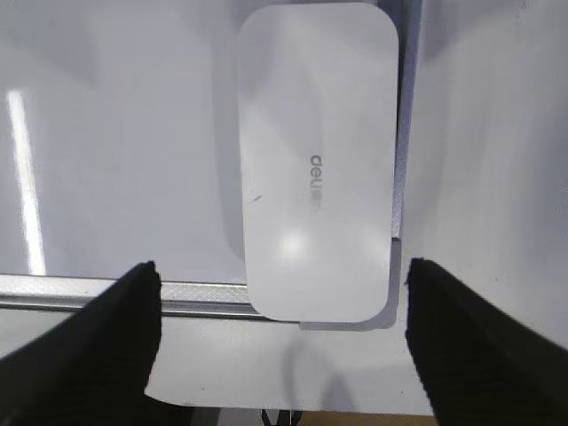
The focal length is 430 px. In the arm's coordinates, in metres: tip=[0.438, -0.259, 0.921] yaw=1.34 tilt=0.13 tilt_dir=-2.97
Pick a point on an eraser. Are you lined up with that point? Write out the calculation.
Eraser: at (319, 159)
Going straight down, the gripper lands at: (286, 211)
Error right in the image ~ 0.013 m
Error up in the image ~ 0.022 m
Image right, in the arm's axes = (cos(yaw), sin(yaw)) = (cos(1.34), sin(1.34)) = (0.229, 0.973)
Image up, in the arm's axes = (-sin(yaw), cos(yaw)) = (-0.973, 0.229)
Move = error right * image right + error up * image up = 0.013 * (0.229, 0.973) + 0.022 * (-0.973, 0.229) = (-0.018, 0.018) m
Goal = tip + move = (0.438, -0.259) + (-0.018, 0.018) = (0.420, -0.241) m
Length of the move = sqrt((-0.018)**2 + 0.018**2) = 0.025 m
Lined up (within 0.02 m)? 0.025 >= 0.02, so no
